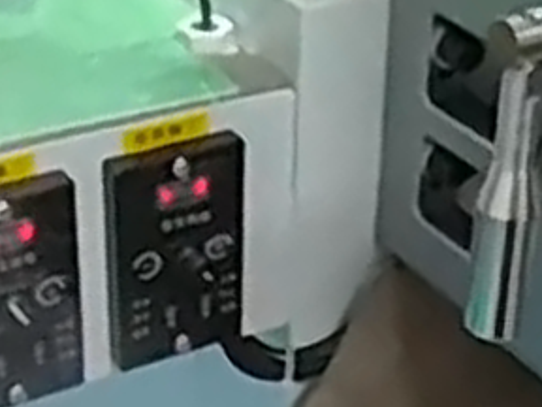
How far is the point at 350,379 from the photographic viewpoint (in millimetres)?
709

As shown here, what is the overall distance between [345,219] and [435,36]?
10.3cm

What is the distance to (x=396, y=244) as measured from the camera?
67.8 centimetres

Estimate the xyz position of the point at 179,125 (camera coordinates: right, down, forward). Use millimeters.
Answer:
(-39, -33, 612)

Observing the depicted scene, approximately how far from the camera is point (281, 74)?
2.092 ft

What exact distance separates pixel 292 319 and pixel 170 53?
14.1cm

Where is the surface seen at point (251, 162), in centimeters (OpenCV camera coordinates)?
(-0.9, -1.8, 64.1)

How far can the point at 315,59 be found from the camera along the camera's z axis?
24.68 inches

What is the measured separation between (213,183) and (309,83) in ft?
0.20

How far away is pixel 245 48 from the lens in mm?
672

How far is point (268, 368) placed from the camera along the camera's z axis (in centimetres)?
69.3

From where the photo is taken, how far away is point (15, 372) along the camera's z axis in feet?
1.96

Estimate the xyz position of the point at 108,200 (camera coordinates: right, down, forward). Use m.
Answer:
(-0.068, -0.001, 0.597)

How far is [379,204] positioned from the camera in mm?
672

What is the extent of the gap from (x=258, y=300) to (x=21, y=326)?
0.482 feet

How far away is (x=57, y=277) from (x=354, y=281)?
159mm

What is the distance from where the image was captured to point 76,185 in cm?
58.9

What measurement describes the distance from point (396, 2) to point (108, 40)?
0.452 ft
